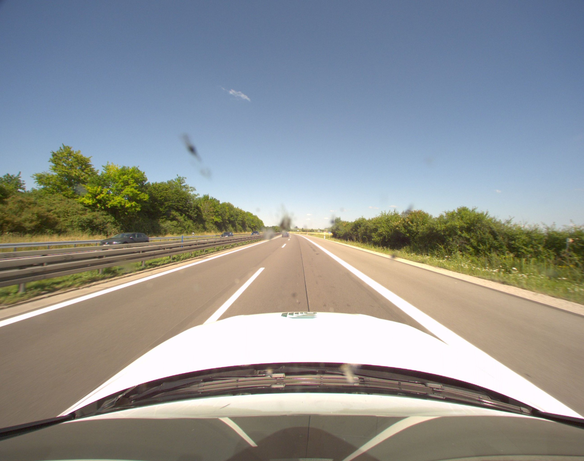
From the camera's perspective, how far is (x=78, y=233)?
81.3 feet

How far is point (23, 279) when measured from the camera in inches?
195

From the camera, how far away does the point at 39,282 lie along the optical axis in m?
5.74

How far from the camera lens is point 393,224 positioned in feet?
58.9

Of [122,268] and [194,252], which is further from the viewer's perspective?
[194,252]

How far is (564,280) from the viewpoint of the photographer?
6.82 meters

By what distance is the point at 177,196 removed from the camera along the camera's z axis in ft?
151

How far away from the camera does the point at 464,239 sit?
11.8 m

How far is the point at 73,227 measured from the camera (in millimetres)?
24778

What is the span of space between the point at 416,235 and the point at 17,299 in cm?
1904

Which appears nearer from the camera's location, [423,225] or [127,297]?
[127,297]

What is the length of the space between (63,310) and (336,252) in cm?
1301

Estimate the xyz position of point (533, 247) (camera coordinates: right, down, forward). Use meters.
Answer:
(9.35, 0.72, 8.62)

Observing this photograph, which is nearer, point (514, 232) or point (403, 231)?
point (514, 232)

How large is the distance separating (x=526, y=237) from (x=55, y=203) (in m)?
39.9

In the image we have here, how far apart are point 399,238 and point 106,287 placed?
61.4 ft

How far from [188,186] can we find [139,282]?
51.6 m

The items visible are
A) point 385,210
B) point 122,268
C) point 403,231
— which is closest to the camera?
point 122,268

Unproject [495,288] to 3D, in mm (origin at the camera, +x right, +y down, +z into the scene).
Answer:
(5018, 1471, 5507)

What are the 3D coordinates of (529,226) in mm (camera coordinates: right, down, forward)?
(9779, -126, 9166)

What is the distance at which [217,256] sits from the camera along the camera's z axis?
14.1 meters

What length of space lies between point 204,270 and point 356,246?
16.4 meters

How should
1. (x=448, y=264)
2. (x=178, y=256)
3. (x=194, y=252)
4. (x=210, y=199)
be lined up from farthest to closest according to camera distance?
1. (x=210, y=199)
2. (x=194, y=252)
3. (x=178, y=256)
4. (x=448, y=264)
